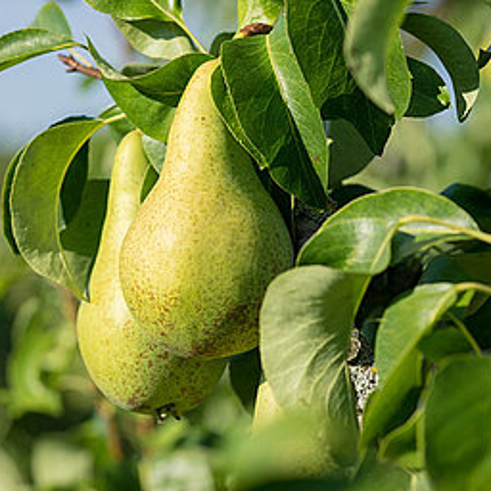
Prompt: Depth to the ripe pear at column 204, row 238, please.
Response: 54.4 centimetres

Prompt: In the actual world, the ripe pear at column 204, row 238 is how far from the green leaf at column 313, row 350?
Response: 6.7 centimetres

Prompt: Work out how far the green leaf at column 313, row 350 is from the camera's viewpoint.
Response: 50.3 centimetres

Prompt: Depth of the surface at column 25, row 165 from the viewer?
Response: 60.4 centimetres

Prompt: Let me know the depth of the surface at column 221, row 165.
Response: 57.7 centimetres

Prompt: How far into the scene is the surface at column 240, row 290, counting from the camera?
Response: 53.9 centimetres

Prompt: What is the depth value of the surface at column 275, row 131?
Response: 55.2 centimetres

